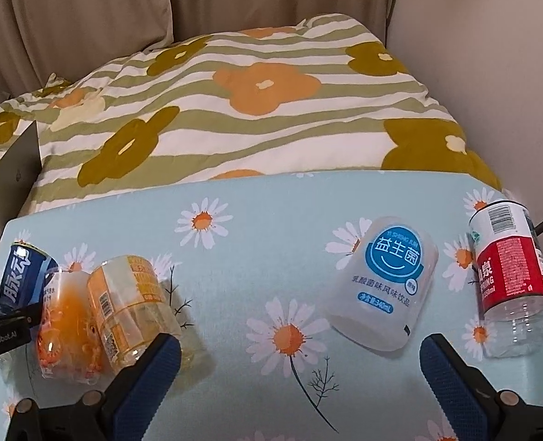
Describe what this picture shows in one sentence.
A gripper's dark fingers reach over a light blue daisy-patterned surface holding several drink-like containers, with a striped, flowered cover behind it.
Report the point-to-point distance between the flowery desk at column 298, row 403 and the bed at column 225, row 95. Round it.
68 cm
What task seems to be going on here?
Handling containers on a table
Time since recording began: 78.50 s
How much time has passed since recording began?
78.50 s
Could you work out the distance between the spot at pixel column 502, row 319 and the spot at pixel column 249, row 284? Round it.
21 cm
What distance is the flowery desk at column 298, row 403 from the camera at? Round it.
17 cm
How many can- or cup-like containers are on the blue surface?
There are five containers.
